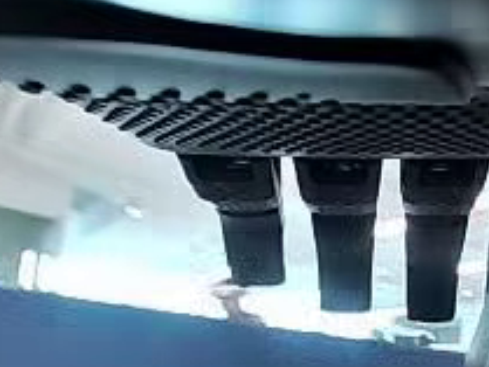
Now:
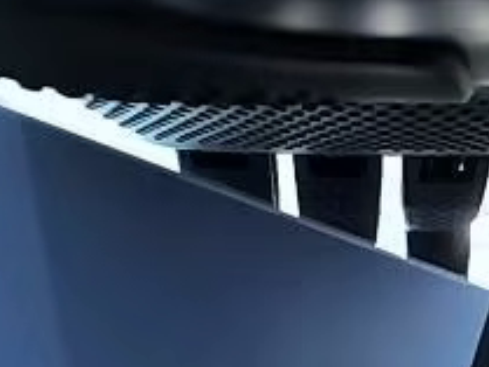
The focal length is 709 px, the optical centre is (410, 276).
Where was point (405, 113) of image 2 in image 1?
on the gripper
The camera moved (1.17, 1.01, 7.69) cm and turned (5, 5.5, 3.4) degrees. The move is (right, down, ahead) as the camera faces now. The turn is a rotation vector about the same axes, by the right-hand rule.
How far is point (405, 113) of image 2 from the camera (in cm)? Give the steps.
Match in image 1: it moves with the camera, so can't triangulate
Depth ~ 8.0 cm
